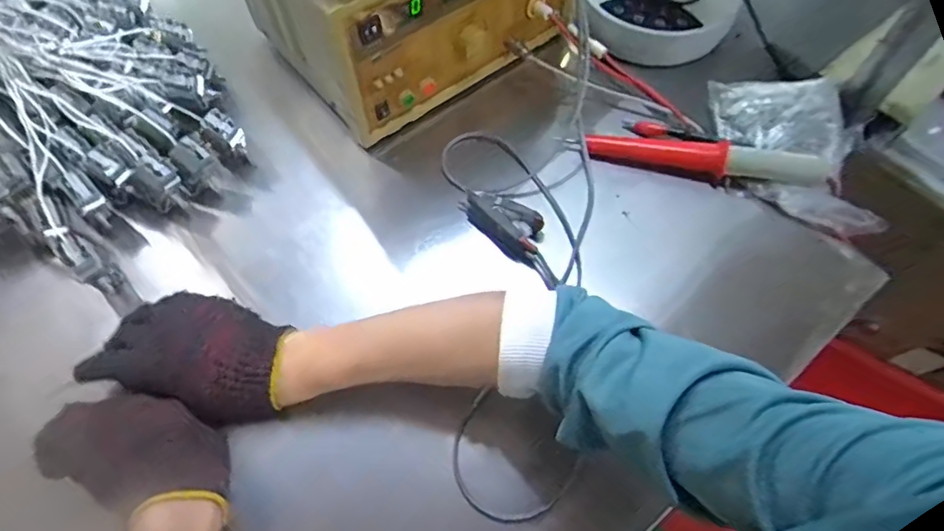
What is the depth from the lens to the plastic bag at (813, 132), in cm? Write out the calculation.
Edge pixels: (708, 82), (885, 229)
Real span across the view: about 25.8 cm
Apparent span = sqrt((885 - 708)^2 + (229 - 82)^2) = 230 px
Focal length: about 540 px
Distance = focal length * real span / apparent span = 540 * 25.8 / 230 = 60.6 cm
